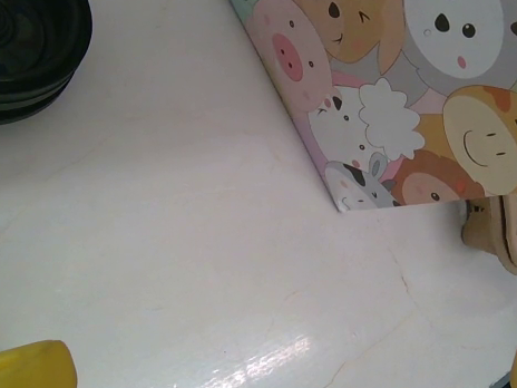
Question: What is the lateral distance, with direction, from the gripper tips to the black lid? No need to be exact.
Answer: left by 125 mm

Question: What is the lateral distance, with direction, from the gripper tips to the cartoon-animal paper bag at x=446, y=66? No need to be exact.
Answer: right by 64 mm

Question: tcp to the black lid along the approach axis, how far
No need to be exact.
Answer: approximately 138 mm

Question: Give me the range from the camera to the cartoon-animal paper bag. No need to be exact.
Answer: approximately 178 mm

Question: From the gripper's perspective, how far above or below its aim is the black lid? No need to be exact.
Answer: up by 63 mm

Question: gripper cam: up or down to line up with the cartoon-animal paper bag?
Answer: up

